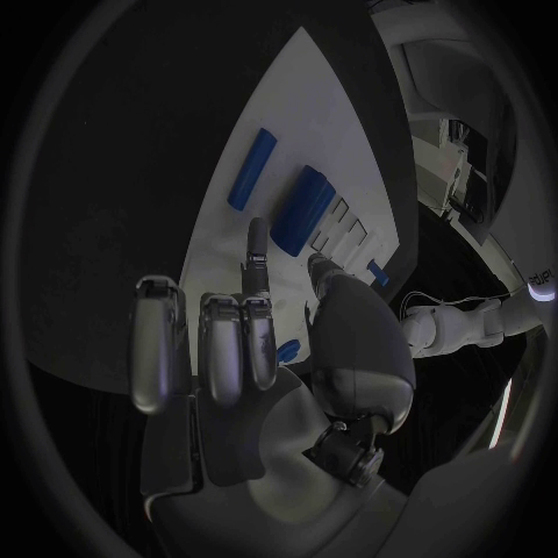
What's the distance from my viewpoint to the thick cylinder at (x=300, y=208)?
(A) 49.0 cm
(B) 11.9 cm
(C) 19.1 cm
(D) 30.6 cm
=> (B)
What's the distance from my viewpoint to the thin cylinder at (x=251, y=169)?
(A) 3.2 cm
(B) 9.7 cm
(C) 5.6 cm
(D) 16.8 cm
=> (B)
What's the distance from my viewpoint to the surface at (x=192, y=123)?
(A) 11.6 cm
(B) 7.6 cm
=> (B)
